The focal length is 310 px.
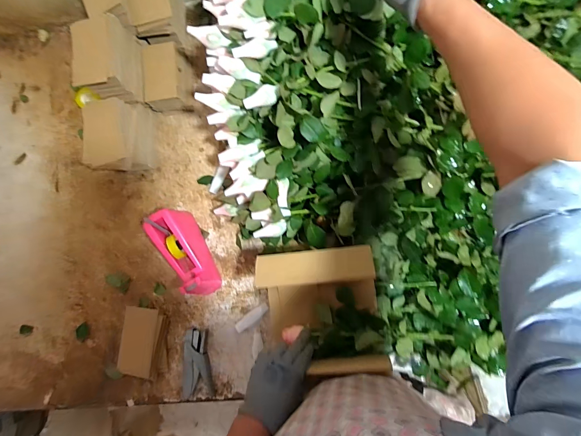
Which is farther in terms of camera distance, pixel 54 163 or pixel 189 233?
pixel 54 163

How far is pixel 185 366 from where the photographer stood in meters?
0.682

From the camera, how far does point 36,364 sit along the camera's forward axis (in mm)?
729

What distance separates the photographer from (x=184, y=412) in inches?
51.87

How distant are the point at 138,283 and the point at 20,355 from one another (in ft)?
1.034

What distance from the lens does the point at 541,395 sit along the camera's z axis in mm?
196

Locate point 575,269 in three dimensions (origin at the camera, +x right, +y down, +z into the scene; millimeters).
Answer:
(185, 33, 200)

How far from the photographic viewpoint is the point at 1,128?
808 millimetres

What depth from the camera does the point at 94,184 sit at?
2.557 ft

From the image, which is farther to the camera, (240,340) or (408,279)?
(240,340)

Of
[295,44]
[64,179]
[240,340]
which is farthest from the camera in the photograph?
[64,179]

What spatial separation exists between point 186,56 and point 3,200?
602mm

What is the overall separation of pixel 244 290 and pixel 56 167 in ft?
1.933

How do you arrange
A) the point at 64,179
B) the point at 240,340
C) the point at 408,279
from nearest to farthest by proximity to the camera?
1. the point at 408,279
2. the point at 240,340
3. the point at 64,179

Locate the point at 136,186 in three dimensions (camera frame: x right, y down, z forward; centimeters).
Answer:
(-38.8, -7.9, 77.4)

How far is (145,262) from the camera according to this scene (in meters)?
0.767

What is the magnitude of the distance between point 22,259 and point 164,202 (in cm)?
39.7

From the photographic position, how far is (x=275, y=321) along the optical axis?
2.000 feet

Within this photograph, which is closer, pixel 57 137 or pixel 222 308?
pixel 222 308

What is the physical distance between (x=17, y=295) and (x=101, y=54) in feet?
2.036

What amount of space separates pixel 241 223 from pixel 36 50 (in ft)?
2.487

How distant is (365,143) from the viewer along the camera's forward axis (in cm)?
58.9

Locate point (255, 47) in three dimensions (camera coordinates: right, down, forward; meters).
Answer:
(-0.064, -0.310, 0.563)
